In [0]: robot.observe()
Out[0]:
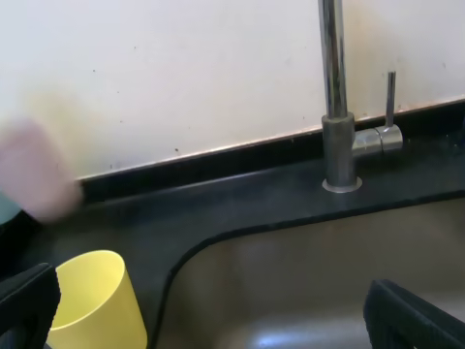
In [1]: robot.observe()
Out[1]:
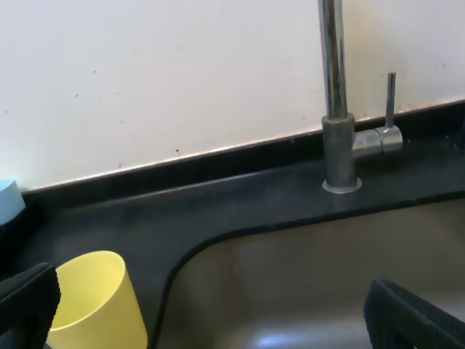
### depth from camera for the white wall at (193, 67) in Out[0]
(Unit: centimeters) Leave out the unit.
44.0

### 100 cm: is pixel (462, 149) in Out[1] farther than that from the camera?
no

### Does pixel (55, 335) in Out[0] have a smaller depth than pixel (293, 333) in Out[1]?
yes

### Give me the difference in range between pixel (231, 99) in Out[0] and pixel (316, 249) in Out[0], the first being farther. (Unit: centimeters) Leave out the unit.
7.1

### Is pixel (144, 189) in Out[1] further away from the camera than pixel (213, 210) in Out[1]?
yes

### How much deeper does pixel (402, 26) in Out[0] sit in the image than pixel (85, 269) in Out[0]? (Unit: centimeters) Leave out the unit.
17.2

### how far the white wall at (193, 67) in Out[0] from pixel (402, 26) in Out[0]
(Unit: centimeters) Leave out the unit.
28.1

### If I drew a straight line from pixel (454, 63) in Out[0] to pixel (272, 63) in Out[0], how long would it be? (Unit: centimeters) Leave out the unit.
24.8

